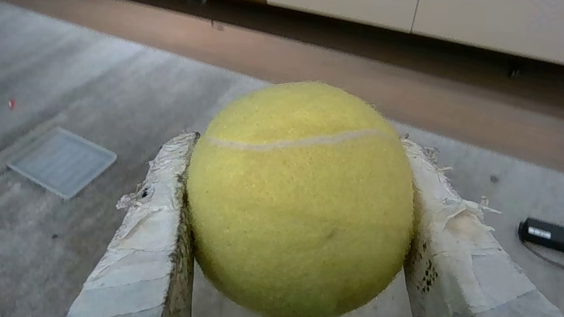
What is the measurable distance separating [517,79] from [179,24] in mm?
1351

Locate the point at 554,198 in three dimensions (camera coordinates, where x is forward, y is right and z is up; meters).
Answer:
(0.952, 0.669, -0.100)

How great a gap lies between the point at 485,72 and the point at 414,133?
0.464m

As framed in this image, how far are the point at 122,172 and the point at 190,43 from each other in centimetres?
75.0

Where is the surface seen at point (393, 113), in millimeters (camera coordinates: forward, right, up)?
(1199, 344, 137)

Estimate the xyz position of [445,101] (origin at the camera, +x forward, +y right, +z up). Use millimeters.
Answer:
(1242, 523, 183)

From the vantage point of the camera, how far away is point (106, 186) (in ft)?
3.182

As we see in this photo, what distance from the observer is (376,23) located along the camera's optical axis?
1389 millimetres

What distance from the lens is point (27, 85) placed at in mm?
1327

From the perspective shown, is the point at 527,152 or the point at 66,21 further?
the point at 66,21

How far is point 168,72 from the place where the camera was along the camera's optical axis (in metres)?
1.372

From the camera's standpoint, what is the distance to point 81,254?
2.702 ft

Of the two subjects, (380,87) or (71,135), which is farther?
(380,87)

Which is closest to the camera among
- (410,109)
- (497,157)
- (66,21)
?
(497,157)

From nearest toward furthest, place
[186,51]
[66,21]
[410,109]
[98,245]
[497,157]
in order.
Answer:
[98,245]
[497,157]
[410,109]
[186,51]
[66,21]

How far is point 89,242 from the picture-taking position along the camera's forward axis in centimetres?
84.7

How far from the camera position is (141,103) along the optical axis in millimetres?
1234

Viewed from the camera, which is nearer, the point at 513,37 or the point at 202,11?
the point at 513,37

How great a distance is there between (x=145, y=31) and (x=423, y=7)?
1.127 metres

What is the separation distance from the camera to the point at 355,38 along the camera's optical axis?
153.8cm

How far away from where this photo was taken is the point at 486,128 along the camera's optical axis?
3.768ft

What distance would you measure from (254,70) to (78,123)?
2.051ft

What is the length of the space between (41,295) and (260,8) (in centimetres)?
145.8
